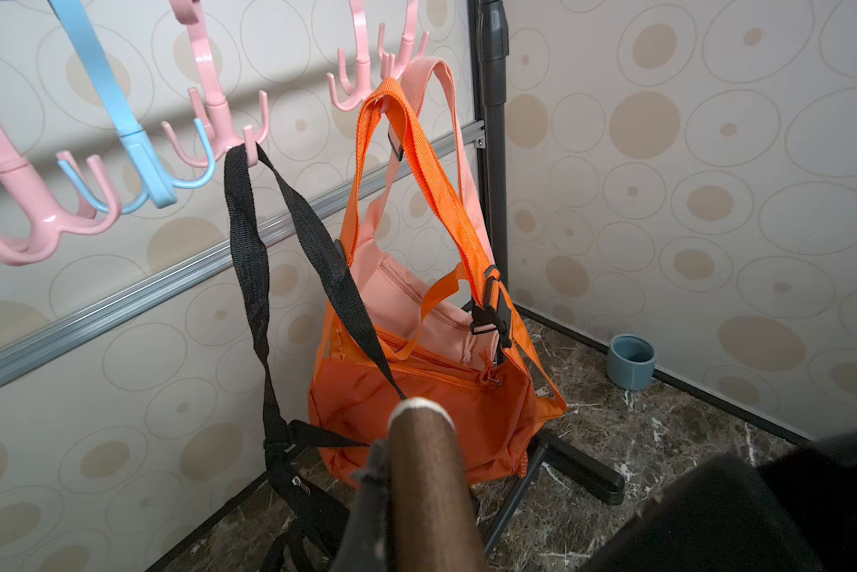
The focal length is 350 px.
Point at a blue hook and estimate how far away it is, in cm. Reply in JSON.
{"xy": [159, 182], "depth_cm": 18.5}
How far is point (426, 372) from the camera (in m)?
0.448
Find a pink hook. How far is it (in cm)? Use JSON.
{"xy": [50, 219], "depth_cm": 16.2}
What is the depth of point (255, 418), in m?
0.673
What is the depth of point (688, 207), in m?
0.599
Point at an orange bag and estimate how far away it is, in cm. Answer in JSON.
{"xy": [440, 346], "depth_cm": 50.8}
